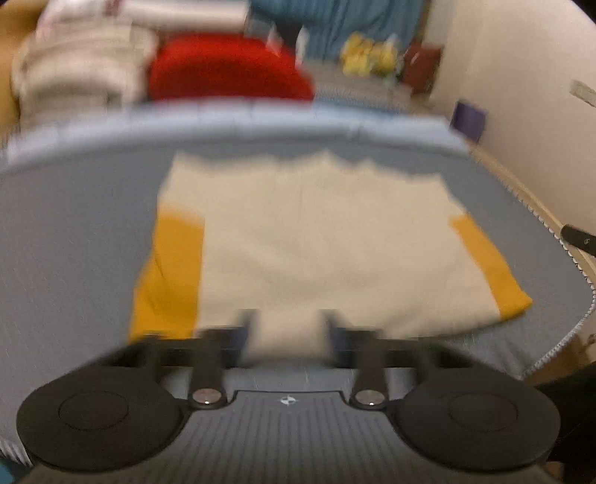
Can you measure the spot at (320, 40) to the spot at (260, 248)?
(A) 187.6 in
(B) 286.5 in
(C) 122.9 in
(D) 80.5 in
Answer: (D) 80.5 in
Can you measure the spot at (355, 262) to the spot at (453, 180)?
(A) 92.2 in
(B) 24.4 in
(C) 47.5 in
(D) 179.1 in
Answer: (B) 24.4 in
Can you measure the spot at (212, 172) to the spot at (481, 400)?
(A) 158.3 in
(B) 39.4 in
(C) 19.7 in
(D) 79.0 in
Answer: (C) 19.7 in
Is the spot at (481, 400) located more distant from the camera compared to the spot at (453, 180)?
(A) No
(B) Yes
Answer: (A) No
